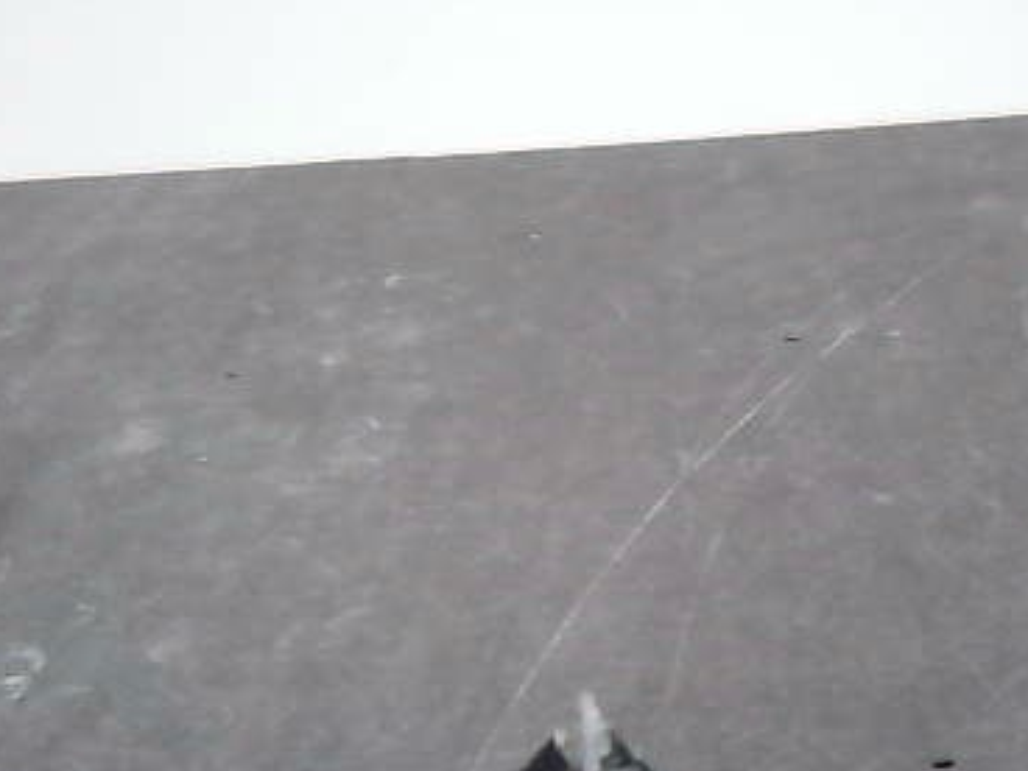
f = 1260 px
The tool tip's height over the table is 4.6 inches.
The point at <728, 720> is 0.0 inches above the table.
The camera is 8.4 inches above the table.
